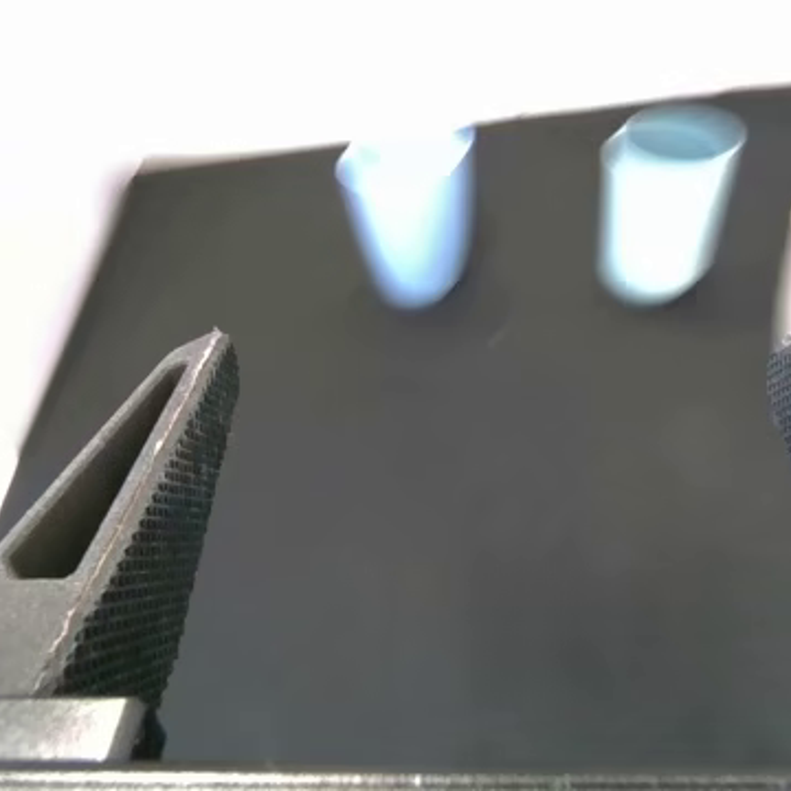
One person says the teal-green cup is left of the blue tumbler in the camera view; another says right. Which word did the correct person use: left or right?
Right
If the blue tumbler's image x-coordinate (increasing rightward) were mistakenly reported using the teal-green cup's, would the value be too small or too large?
Too large
